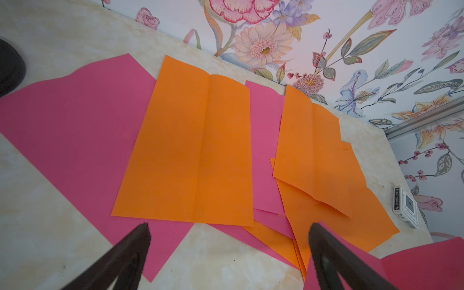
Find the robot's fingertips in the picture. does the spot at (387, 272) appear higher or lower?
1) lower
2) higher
1
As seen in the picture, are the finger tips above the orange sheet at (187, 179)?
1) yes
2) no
2
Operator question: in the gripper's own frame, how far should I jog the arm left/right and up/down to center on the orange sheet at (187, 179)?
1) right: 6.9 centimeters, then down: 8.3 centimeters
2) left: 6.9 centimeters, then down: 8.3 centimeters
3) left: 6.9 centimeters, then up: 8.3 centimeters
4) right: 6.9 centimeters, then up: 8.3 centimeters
2
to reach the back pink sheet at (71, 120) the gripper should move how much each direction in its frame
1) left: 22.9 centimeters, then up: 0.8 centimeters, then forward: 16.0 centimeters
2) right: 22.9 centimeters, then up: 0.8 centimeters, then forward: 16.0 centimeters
1
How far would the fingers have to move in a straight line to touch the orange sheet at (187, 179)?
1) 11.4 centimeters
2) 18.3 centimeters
2
